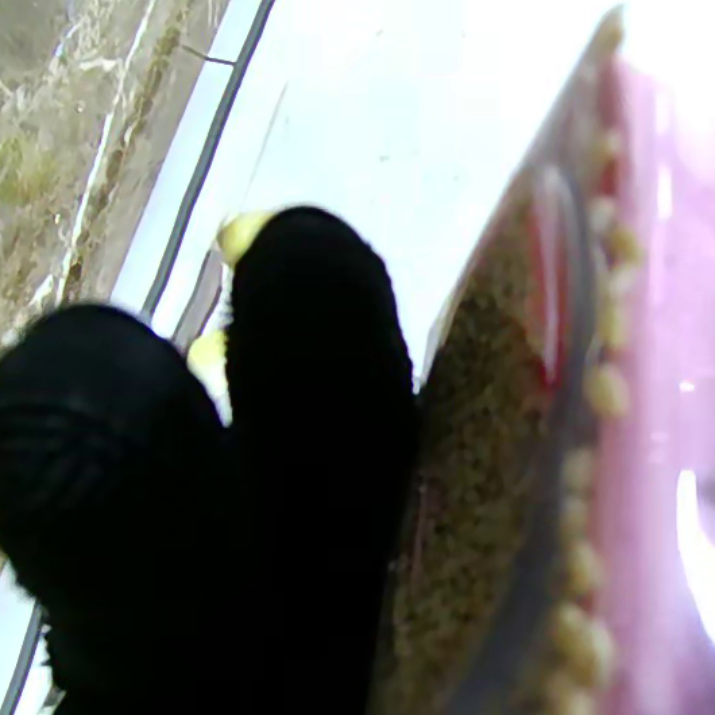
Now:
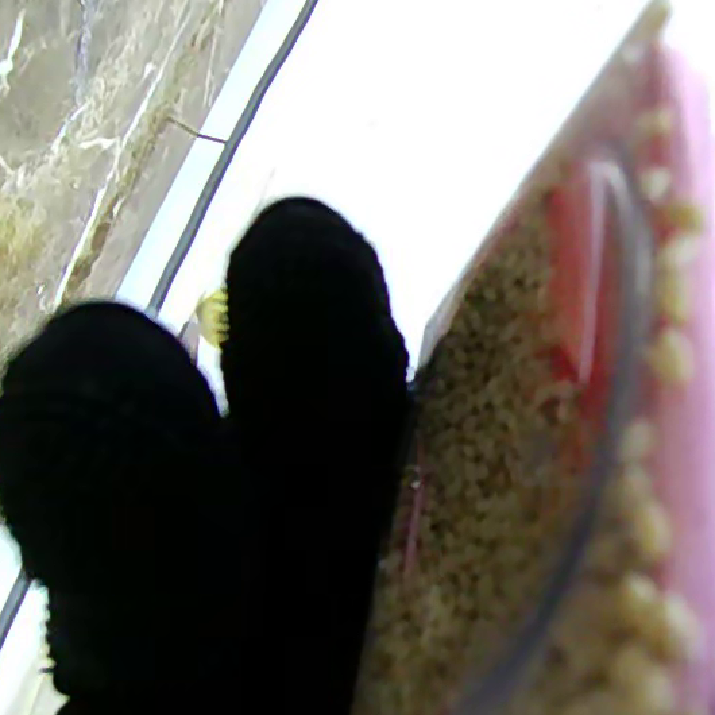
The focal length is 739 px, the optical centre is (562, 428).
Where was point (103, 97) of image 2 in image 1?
[98, 14]
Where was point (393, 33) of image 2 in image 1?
out of view
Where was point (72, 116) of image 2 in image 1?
[67, 34]
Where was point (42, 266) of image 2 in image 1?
[56, 194]
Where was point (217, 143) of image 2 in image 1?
[226, 66]
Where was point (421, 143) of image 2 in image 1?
[432, 50]
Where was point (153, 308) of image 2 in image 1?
[175, 238]
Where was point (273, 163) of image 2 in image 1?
[283, 83]
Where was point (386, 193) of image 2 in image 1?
[398, 106]
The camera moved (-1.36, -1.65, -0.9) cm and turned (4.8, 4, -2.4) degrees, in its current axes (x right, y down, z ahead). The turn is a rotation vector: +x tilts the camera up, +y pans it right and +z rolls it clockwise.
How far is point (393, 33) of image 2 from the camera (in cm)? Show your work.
In image 1: out of view, so can't triangulate
Depth by eye ~ 53.4 cm
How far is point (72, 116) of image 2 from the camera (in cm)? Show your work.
In image 1: (67, 34)
Lens distortion: small
Corrected for the turn = (67, 34) rotated by (-4.8, -4, 2.4) degrees = (28, 72)
Disparity in x = 28 - 72 = -44 px
Pixels from centre = 28 - 562 = -534 px
Depth = (focal length * move right - pixels from centre * move ahead) / disparity = (739 * (-1.36) - (-534) * (-0.9)) / (-44) = (-1005.04 - 480.6) / (-44) = -1485.64 / (-44) = 33.8 cm
